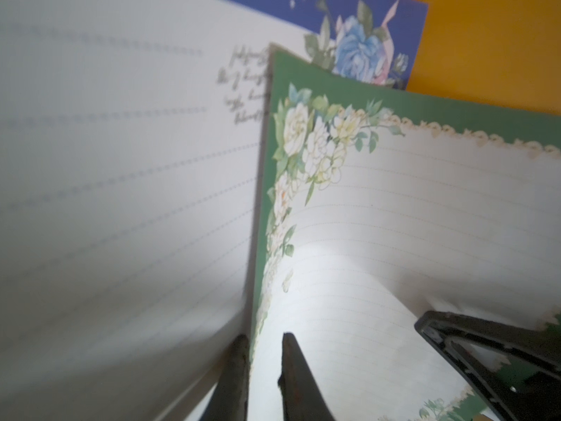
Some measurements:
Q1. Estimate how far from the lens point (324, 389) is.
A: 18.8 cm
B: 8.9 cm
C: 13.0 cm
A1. A

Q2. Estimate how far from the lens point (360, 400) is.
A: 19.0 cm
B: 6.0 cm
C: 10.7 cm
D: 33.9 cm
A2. A

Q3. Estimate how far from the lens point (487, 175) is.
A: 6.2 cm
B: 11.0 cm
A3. B

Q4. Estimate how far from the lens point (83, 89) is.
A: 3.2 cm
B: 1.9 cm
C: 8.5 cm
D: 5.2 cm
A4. A

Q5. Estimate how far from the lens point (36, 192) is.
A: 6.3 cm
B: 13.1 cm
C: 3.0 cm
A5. C

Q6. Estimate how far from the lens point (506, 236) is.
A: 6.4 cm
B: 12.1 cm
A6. B

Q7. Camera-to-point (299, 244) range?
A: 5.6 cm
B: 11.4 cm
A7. B

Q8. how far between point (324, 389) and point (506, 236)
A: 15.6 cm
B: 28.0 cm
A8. A

